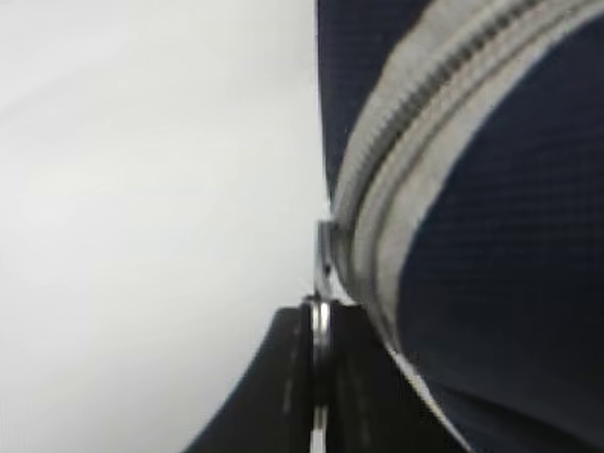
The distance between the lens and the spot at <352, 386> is 0.092 m.
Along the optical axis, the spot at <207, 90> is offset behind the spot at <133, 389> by 0.064 m.
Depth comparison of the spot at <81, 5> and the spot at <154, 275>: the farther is the spot at <81, 5>.
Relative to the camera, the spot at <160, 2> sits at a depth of 0.404 m.
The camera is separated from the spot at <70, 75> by 0.397 m.
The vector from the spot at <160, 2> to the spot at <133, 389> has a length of 0.213 m.
